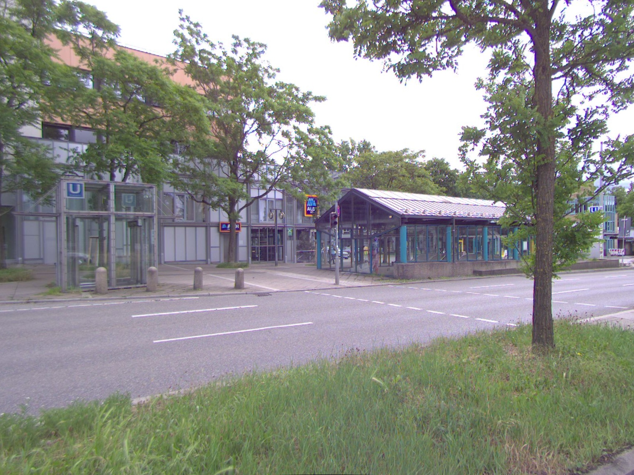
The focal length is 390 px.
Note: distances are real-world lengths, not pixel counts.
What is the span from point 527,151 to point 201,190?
22.3 meters

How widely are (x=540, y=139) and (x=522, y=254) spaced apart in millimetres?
1376

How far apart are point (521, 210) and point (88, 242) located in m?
22.0

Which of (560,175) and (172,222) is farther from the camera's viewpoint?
(172,222)

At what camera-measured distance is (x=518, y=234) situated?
4.69 meters

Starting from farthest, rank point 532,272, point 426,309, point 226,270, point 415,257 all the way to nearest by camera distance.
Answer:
1. point 226,270
2. point 415,257
3. point 426,309
4. point 532,272

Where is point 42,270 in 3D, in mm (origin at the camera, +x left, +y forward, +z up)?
(12843, 18637, -1473)

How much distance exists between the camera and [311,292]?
42.3ft

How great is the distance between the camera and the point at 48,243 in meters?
24.2

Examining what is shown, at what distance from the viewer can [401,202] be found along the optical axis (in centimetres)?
2062

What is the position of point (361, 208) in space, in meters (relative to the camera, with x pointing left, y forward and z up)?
(-2.81, 24.63, 1.79)

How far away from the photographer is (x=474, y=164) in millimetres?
4994

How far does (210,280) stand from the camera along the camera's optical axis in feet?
51.1

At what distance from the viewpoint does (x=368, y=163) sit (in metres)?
32.7

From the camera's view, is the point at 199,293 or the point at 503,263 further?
the point at 503,263

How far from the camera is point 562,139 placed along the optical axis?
4474 mm

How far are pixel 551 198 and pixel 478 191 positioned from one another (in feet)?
2.65

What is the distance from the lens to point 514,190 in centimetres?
495

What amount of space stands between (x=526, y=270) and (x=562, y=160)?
129 cm

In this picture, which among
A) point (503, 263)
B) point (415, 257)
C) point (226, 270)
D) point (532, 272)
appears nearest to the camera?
point (532, 272)

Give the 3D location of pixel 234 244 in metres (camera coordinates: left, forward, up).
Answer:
(6.56, 31.43, -0.53)

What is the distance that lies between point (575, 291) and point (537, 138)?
10255mm

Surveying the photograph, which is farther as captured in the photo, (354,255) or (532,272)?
(354,255)
